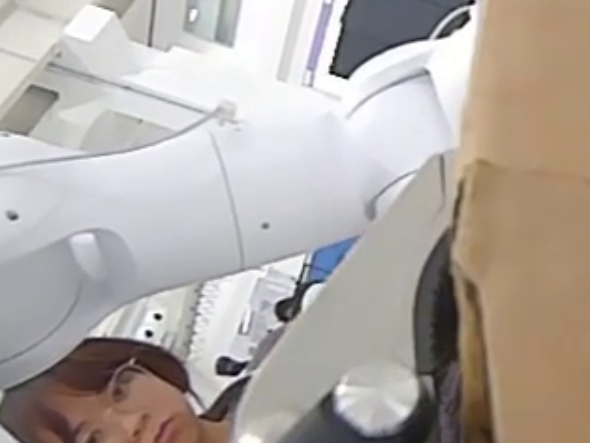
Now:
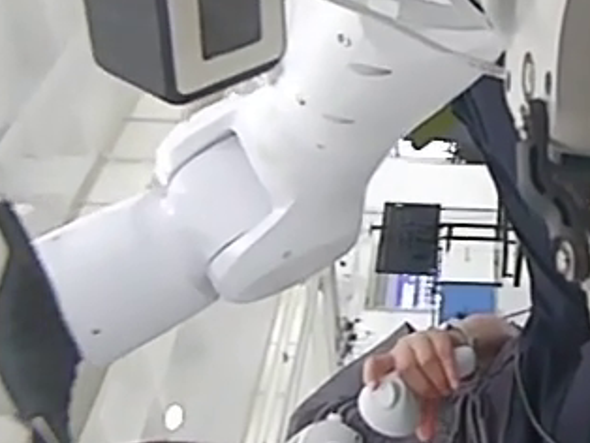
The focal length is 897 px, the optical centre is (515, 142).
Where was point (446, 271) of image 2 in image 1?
hidden
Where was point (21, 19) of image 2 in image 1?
out of view
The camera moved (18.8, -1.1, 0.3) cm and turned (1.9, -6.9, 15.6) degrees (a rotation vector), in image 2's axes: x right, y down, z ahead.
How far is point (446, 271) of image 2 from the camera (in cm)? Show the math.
Match in image 1: hidden, so can't triangulate
Depth by eye: about 625.3 cm
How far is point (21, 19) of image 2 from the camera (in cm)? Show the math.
Match in image 1: out of view, so can't triangulate
Depth by eye: about 630.0 cm
